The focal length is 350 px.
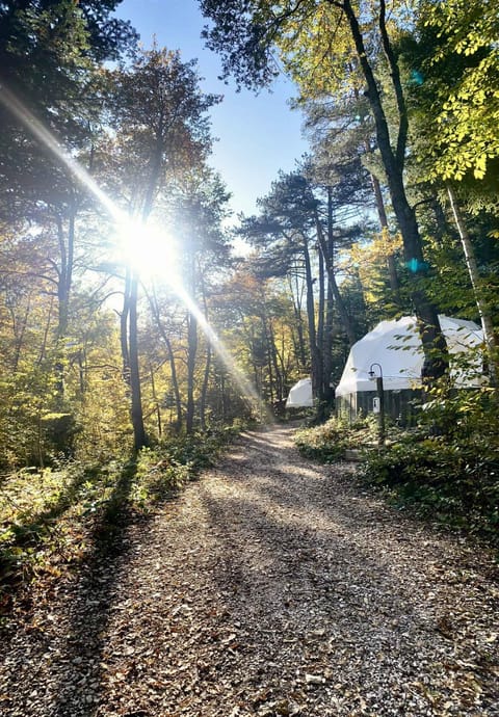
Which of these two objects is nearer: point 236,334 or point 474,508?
point 474,508

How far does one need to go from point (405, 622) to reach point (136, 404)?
26.7 ft

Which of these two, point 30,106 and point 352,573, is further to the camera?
point 30,106

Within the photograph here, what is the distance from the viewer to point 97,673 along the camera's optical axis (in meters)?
2.13

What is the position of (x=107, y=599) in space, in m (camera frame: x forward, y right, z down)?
(2.95, -1.19, 2.02)

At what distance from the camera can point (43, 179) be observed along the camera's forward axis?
5.52m

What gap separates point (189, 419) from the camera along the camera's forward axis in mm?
14906

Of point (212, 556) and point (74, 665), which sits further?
point (212, 556)

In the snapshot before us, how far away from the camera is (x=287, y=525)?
4.50 meters

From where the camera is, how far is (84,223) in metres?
13.9

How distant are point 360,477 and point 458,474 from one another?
7.81 feet

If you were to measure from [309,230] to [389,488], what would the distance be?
1516 cm

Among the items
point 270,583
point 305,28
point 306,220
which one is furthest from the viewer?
point 306,220

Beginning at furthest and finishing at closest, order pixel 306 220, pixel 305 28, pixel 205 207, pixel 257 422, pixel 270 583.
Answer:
pixel 257 422, pixel 306 220, pixel 205 207, pixel 305 28, pixel 270 583

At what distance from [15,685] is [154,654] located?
79 centimetres

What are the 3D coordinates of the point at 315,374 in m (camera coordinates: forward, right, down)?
(17.73, 3.33, 0.81)

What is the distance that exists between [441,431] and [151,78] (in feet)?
35.4

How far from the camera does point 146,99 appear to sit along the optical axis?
930 centimetres

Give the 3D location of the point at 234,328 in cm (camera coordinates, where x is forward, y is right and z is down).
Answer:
(2453, -105, -207)

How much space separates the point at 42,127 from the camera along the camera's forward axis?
502 centimetres

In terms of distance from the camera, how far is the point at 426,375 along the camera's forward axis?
6117 millimetres

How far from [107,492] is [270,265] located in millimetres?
15986

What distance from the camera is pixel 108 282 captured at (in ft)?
50.5
